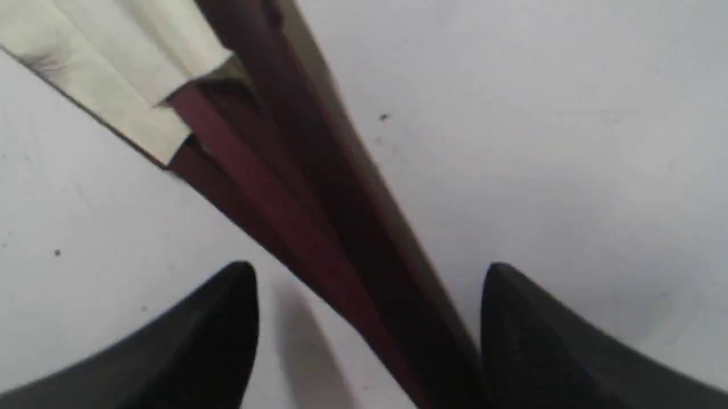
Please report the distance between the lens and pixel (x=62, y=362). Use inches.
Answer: About 6.5 in from the camera.
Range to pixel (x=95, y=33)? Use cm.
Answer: 13.7 cm.
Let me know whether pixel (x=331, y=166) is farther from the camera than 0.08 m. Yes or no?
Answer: yes
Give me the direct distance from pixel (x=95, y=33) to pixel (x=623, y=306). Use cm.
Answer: About 14.9 cm apart.
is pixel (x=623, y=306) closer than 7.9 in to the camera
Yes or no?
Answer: yes
